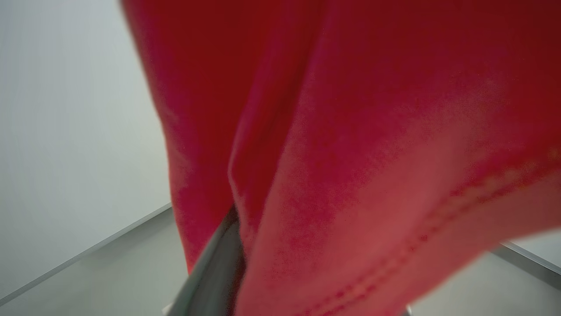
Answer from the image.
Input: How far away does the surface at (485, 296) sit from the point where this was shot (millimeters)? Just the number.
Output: 474
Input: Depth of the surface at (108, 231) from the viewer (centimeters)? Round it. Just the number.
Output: 57
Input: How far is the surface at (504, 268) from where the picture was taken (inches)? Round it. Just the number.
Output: 20
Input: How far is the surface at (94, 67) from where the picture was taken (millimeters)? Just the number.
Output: 483
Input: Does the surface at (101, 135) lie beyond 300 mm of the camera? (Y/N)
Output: Y.
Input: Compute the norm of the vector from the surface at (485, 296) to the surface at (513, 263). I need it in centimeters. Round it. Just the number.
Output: 14
